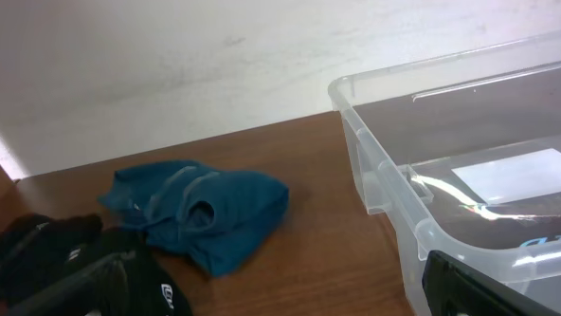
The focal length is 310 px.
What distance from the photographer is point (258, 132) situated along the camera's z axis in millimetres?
608

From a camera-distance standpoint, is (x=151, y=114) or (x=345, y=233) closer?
(x=345, y=233)

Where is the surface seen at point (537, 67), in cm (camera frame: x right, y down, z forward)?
(30.5, -10.7, 36.3)

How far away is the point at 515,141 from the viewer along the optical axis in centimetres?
40.1

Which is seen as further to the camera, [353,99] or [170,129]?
[170,129]

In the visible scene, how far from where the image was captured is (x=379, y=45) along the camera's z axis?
1.867 feet

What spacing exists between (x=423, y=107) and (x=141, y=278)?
0.356 meters

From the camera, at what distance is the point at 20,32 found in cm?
51.9

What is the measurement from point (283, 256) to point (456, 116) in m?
0.272

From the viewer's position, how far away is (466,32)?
569mm

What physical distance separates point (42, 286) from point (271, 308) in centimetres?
23.3

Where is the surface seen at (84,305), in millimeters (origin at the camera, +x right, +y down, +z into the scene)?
(-48, 36, 74)

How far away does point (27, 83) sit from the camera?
0.559 meters

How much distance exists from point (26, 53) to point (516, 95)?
0.763m

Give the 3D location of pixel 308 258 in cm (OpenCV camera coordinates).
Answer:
(2.9, 10.3, 31.5)

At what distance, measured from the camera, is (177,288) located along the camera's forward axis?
0.289 m

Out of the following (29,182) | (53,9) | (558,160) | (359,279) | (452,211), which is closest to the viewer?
(359,279)

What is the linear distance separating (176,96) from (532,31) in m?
0.682

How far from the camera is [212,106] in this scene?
1.984 ft

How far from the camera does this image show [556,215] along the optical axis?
0.964 ft

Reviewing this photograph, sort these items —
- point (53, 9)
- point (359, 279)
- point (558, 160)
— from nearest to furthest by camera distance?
point (359, 279), point (558, 160), point (53, 9)

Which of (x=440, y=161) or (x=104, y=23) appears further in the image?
(x=104, y=23)

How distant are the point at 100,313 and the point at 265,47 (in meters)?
0.534
